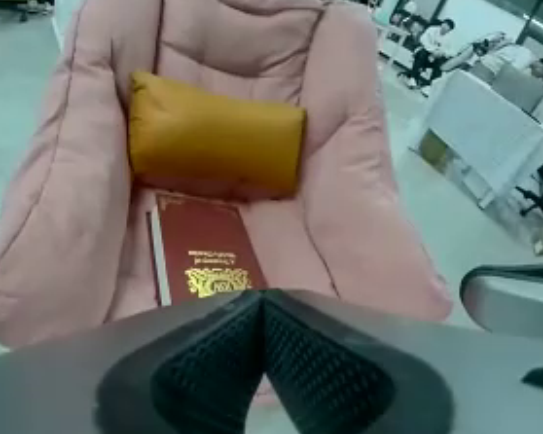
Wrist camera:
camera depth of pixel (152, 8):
445 millimeters
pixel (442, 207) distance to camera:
1893 millimeters
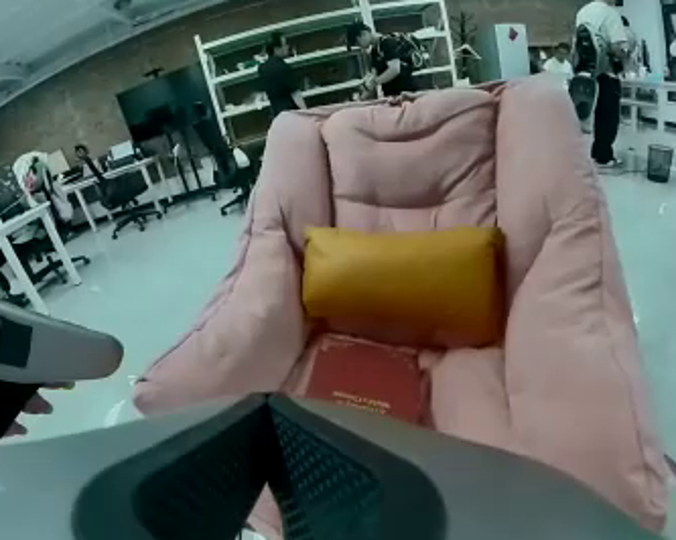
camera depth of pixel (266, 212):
612 millimeters
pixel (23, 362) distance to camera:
82 millimeters
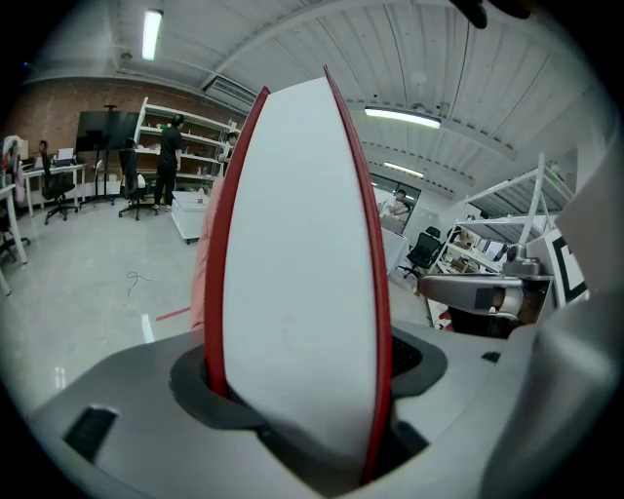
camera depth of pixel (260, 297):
67 millimeters
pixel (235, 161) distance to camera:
83 millimeters
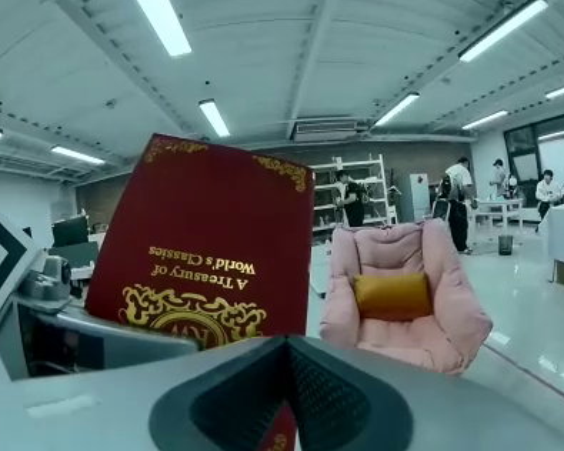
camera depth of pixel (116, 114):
2723 millimeters
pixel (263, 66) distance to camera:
2417 millimeters
